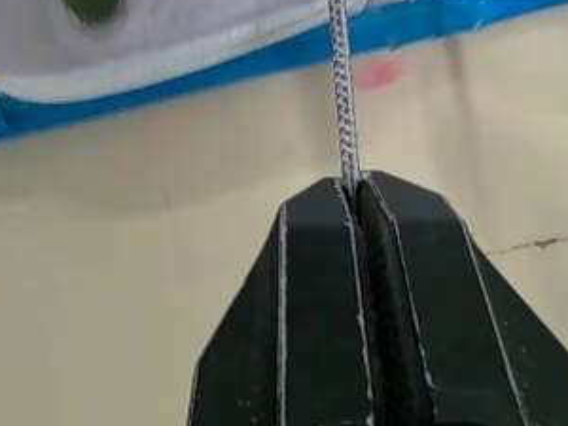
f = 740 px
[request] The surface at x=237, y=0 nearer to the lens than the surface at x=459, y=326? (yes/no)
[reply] no
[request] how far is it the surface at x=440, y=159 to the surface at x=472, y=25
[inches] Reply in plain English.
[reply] Looks like 1.1 in.
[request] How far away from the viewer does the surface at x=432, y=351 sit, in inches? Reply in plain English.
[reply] It's 2.5 in away.
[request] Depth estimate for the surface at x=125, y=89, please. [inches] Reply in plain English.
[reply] About 5.8 in from the camera.
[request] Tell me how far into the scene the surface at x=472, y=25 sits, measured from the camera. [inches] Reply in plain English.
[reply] 5.7 in.
